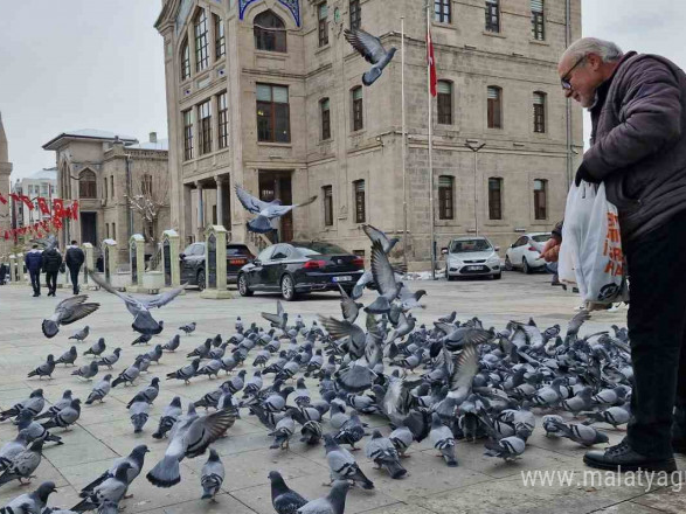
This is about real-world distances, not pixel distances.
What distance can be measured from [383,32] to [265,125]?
7917 millimetres

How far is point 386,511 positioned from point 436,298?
45.3 feet

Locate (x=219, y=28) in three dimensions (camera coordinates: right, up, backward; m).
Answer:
(-6.21, 11.44, -34.43)

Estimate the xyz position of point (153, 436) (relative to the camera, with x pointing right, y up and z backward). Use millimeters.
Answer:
(-1202, -1138, -4347)

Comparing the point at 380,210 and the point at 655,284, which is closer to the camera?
the point at 655,284

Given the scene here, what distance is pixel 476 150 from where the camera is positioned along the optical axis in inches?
1205

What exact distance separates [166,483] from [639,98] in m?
2.75

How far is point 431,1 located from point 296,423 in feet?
92.2

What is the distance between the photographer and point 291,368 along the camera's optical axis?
19.7 feet

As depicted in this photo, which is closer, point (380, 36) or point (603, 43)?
point (603, 43)

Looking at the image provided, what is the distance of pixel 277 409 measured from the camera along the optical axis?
4480 mm

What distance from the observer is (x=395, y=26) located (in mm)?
28389

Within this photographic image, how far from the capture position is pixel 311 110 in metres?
33.4

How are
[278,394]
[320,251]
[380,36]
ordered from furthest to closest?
[380,36] > [320,251] > [278,394]

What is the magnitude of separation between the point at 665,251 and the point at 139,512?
8.56 ft

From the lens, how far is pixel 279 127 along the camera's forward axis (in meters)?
33.7

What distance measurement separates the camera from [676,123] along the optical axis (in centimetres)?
303

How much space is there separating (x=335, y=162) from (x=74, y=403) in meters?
27.9

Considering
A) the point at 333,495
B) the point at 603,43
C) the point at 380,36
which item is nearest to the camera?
the point at 333,495

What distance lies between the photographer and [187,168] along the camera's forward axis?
126ft

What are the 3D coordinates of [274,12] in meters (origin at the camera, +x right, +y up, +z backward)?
(-3.33, 11.80, -33.22)

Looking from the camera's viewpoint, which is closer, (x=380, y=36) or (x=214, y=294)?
(x=214, y=294)

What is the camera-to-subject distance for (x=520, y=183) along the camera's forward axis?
107ft
